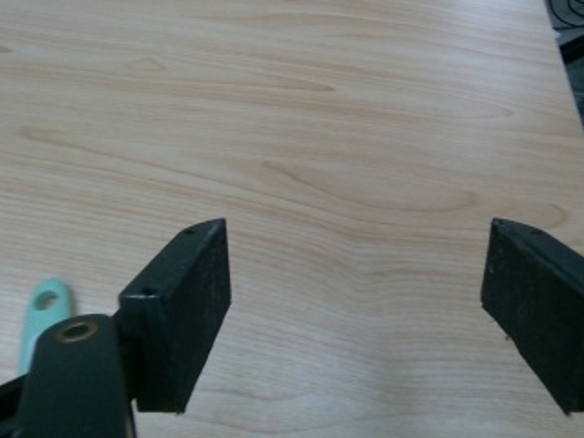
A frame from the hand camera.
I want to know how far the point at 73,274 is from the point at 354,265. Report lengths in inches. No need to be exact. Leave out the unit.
4
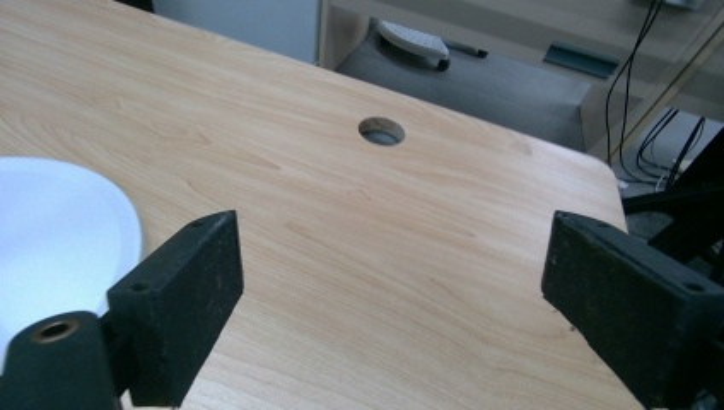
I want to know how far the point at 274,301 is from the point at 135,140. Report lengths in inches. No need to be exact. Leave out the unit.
8
